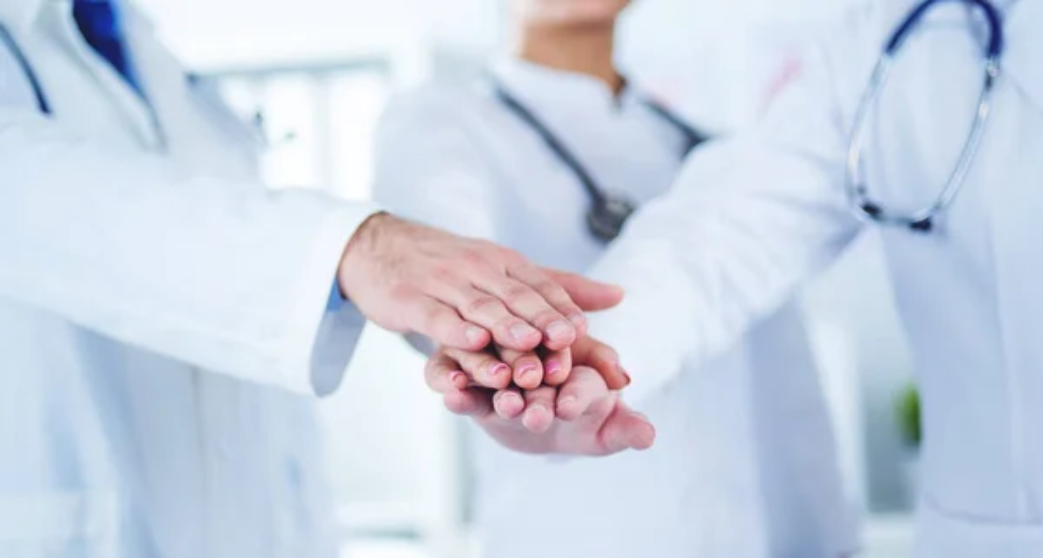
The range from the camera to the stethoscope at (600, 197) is 50.1 in.
